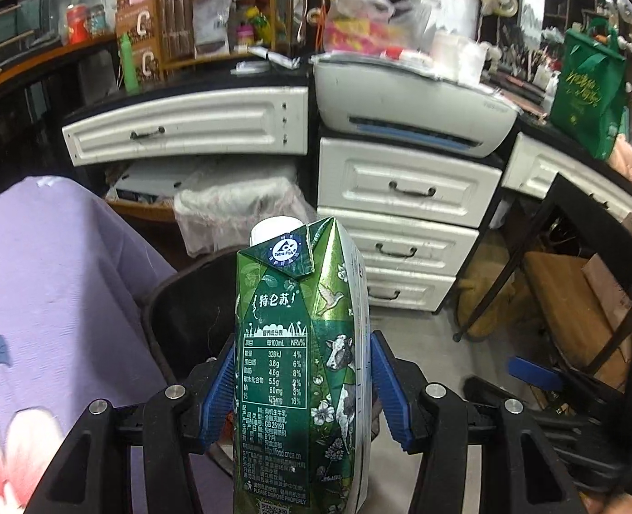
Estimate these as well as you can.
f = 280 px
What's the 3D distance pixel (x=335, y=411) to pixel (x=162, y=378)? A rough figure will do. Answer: About 23 cm
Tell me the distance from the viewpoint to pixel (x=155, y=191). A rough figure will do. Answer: About 74 cm
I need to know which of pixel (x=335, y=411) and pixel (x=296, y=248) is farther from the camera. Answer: Pixel (x=296, y=248)
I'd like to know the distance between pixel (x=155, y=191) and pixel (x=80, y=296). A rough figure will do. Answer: About 74 cm
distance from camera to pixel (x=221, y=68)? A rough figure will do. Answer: About 58 cm
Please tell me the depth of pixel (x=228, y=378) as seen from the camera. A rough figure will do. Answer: About 9 cm
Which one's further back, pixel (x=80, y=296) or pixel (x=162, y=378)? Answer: Pixel (x=162, y=378)
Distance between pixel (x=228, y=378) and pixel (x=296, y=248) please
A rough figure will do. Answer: About 5 cm
